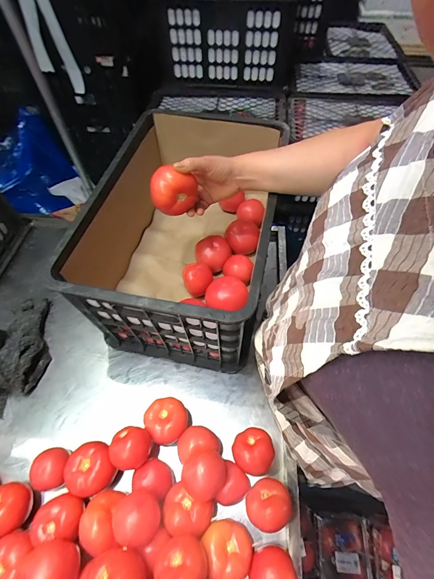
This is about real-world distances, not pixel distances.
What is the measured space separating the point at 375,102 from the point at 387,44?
2.084 feet

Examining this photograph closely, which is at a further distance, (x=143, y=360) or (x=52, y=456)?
(x=143, y=360)

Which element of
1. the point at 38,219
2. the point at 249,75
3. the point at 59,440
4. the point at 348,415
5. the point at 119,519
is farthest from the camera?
the point at 249,75

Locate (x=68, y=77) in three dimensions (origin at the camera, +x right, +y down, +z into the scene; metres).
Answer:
(-0.704, -1.003, 1.376)

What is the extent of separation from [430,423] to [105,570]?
1.448 ft

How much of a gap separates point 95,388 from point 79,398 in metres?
0.04

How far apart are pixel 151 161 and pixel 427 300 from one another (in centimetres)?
68.2

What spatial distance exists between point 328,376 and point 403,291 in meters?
0.08

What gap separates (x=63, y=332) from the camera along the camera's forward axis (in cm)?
69.2

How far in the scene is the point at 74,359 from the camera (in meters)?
0.65

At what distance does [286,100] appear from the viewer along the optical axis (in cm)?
110.8

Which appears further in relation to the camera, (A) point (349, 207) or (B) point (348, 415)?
(A) point (349, 207)

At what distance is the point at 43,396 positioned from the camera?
0.61m

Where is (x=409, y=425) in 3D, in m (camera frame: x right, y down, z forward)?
(0.108, 0.077, 0.163)

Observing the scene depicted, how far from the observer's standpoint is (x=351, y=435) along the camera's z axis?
20.2 cm

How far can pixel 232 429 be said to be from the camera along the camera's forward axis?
56.7cm

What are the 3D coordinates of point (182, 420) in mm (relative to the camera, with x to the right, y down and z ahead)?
(-63, 237, 525)

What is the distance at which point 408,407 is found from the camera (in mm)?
165

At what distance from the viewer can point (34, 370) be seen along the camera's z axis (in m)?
0.62

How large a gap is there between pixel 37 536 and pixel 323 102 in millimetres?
1413

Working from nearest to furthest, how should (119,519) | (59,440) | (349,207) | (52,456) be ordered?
(349,207) < (119,519) < (52,456) < (59,440)

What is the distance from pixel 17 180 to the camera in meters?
1.33

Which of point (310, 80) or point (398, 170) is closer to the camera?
point (398, 170)
